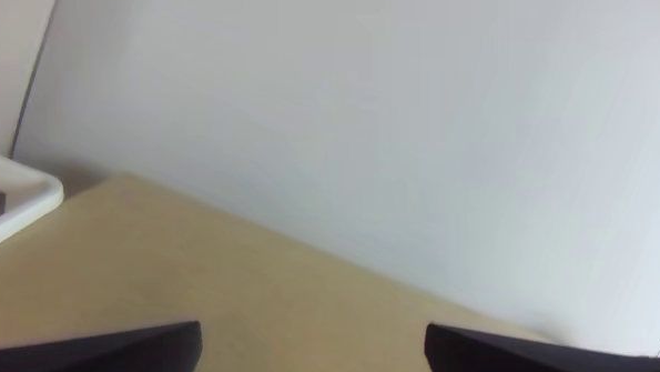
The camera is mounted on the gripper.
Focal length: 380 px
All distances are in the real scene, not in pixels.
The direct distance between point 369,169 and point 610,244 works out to 61.5cm.
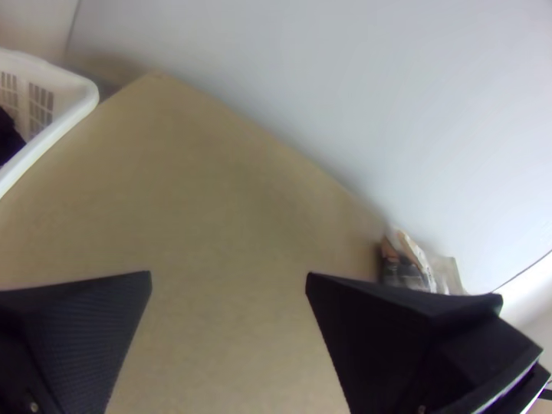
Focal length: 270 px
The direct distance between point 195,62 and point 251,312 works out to 53.7cm.
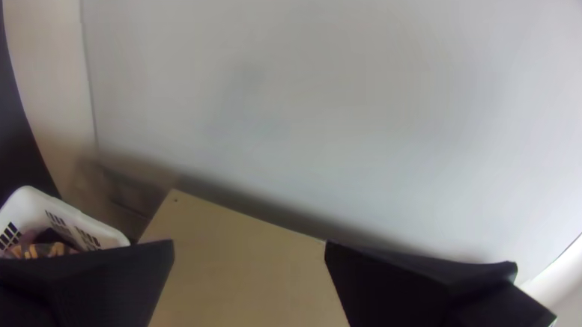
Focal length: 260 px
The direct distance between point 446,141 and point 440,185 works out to 11.7cm.
